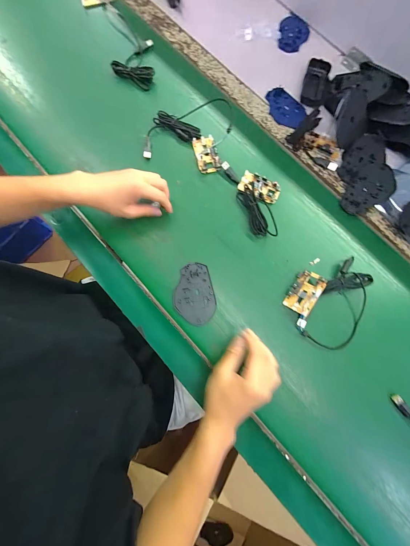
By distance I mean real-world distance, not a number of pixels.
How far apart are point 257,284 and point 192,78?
1.613ft

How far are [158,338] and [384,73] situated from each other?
2.265ft

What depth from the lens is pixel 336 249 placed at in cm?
43.9

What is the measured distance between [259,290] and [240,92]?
17.46 inches

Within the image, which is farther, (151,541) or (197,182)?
(197,182)

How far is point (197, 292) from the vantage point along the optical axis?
406mm

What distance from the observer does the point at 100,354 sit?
1.087ft

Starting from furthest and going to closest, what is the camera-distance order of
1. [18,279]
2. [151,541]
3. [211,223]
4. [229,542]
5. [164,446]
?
[229,542]
[164,446]
[211,223]
[18,279]
[151,541]

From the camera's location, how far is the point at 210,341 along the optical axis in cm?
39.7

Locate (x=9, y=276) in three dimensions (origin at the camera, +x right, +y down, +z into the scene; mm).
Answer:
(-286, 5, 326)

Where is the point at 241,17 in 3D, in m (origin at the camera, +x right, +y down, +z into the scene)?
(0.088, -0.616, 0.539)

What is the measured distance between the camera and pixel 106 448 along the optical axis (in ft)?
0.891

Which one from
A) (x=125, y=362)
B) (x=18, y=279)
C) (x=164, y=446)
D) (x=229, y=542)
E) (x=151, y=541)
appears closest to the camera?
(x=151, y=541)

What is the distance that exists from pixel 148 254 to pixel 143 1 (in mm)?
654

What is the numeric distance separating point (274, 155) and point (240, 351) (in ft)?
1.312

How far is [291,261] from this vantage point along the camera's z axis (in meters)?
0.423

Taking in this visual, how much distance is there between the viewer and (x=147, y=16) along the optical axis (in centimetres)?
54.3

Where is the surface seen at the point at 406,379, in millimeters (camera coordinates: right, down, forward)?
(346, 183, 383)

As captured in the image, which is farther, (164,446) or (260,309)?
(164,446)

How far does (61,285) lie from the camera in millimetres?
398

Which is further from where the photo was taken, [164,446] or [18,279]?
[164,446]

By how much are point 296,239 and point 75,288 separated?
436mm

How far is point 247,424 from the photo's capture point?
360mm
